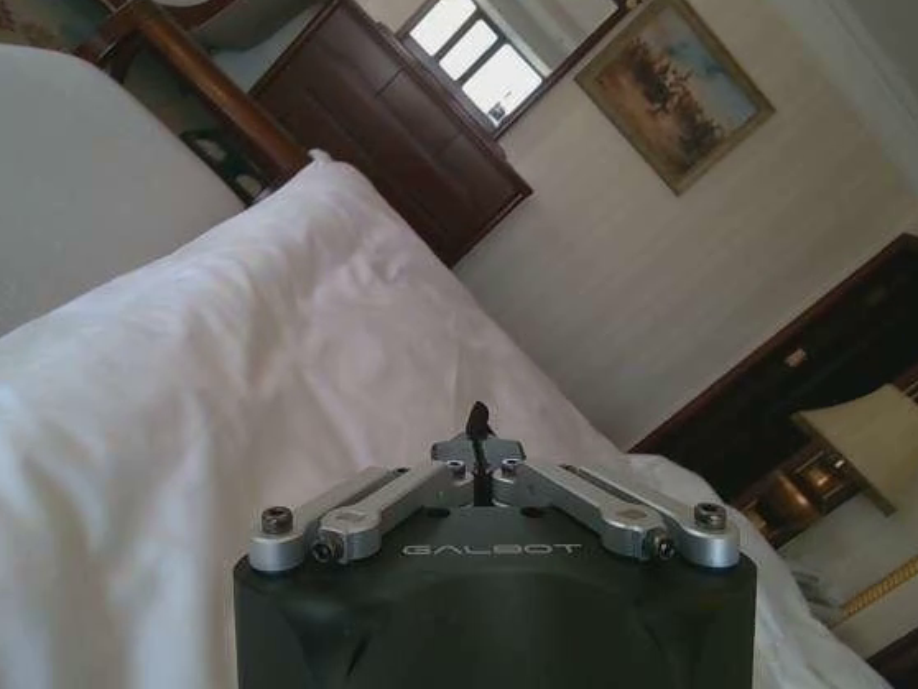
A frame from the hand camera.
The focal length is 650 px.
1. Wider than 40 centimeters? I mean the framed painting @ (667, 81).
Yes
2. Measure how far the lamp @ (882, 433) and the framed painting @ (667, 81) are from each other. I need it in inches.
About 72.7 inches.
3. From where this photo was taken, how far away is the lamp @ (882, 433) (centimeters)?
It's 215.2 centimeters away.
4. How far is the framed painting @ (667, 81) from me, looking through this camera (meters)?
3.139 meters or so.
